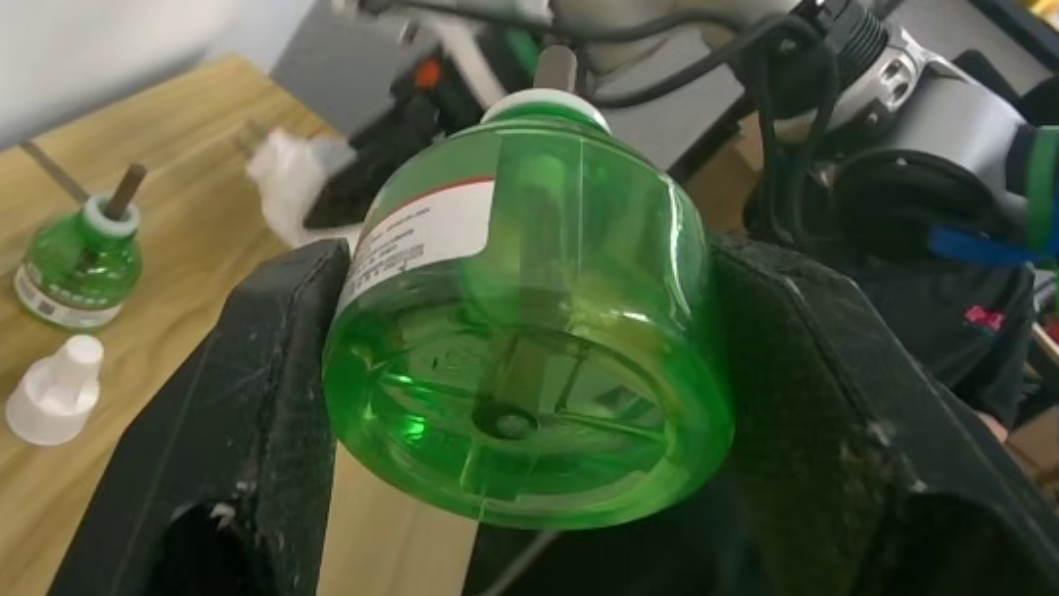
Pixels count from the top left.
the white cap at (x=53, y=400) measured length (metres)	0.040
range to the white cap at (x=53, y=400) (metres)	0.263
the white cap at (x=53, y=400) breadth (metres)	0.025
